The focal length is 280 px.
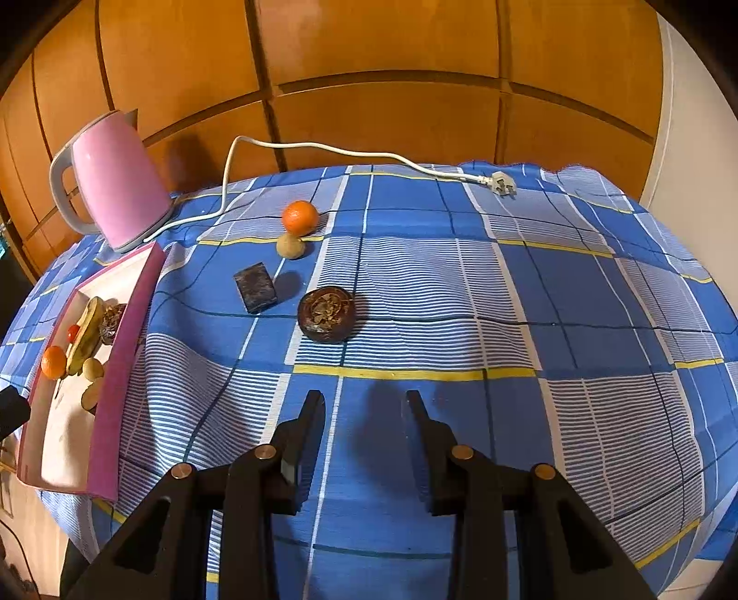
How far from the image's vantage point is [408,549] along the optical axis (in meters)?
0.105

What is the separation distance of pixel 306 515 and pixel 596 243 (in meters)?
0.397

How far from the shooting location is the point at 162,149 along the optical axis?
1.293 feet

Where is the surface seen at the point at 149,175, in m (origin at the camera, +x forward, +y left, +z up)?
(0.319, 0.349, 0.240)

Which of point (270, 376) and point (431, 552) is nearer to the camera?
point (431, 552)

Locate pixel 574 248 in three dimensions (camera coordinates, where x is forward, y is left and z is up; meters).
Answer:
(0.248, -0.239, 0.084)

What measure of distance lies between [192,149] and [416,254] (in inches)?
19.49

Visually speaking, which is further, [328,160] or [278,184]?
[328,160]

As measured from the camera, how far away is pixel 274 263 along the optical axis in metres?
0.267

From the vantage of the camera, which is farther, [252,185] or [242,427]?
[252,185]

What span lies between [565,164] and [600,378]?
44.2 cm

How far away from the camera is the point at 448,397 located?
0.534 feet

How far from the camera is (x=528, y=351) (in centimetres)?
17.7

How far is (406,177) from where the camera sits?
0.365 meters

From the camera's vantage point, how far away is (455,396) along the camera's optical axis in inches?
6.41

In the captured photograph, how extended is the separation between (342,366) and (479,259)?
16.1 cm

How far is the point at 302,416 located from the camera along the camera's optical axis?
3.85 inches

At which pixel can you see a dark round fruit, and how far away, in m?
[326, 314], 0.189 m

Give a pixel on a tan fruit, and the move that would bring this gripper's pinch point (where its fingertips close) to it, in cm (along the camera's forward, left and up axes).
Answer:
(290, 246), offset (12.7, 7.0, 10.8)
